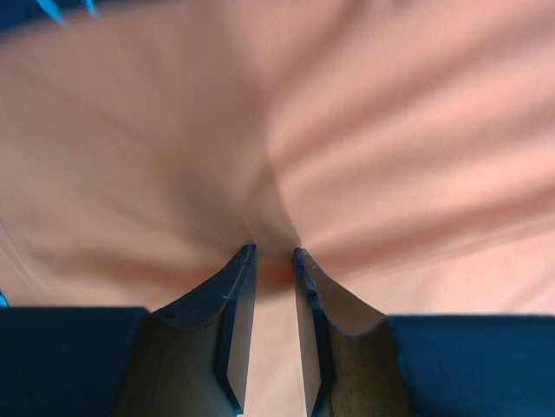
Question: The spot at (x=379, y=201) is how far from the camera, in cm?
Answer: About 15 cm from the camera.

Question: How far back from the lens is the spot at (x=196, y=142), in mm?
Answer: About 126 mm from the camera.

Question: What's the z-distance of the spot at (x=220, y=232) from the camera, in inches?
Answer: Looks like 6 in.

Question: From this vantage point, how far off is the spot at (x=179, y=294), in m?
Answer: About 0.16 m from the camera.

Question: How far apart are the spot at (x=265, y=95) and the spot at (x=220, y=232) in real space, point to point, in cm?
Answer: Looks like 6 cm.

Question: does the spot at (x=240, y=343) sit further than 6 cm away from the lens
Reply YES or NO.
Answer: YES

